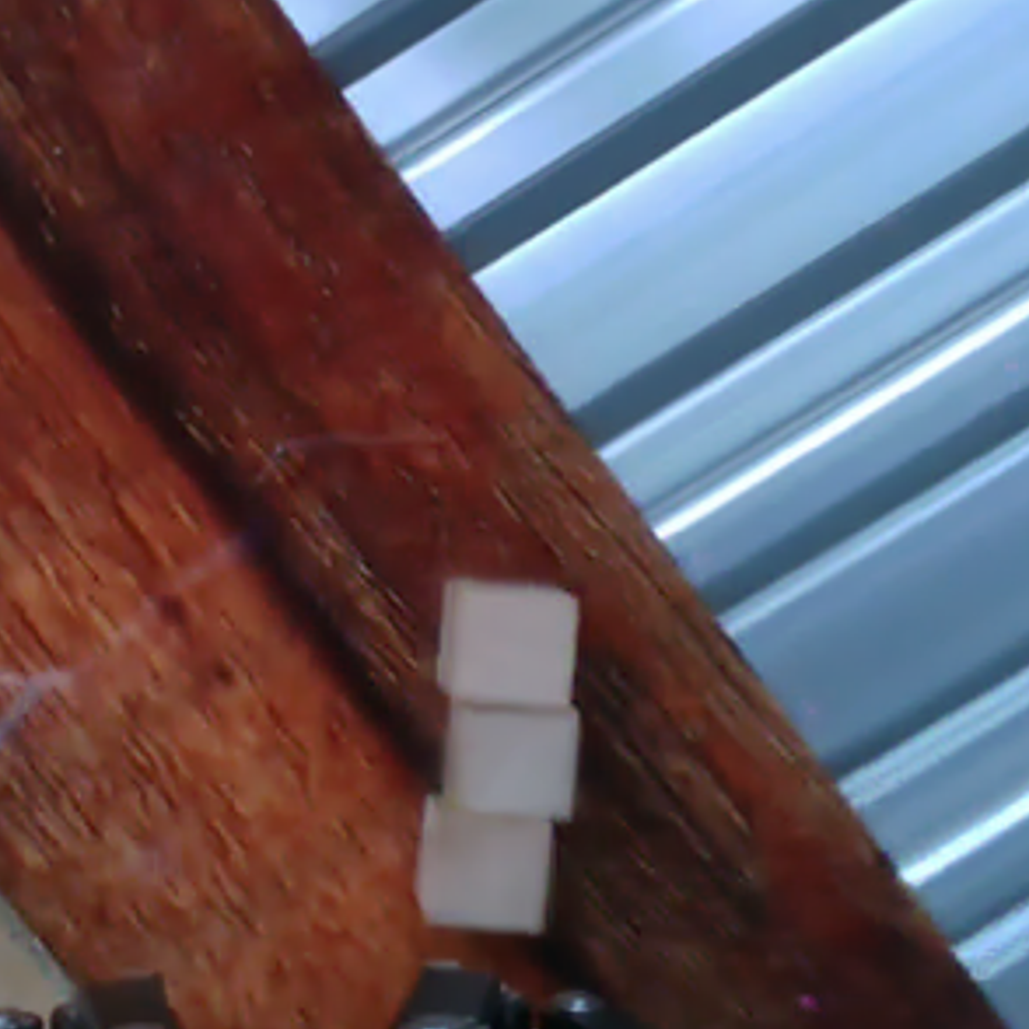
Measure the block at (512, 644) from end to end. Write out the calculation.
Real size ≈ 2.3 cm
Edges: (443, 638), (575, 650)
Size in pixels = √((575 − 443)² + (650 − 638)²) = 133 px
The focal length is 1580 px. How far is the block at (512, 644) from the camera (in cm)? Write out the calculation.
Distance from the camera = focal length × real size / size in pixels = 1580 × 2.3 / 133 = 27.3 cm
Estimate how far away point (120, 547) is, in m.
0.284
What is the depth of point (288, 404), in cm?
28.4
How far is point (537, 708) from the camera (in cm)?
27.1
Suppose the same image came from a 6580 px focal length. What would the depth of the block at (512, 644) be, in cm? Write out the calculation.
Distance from the camera = focal length × real size / size in pixels = 6580 × 2.3 / 133 = 113.8 cm
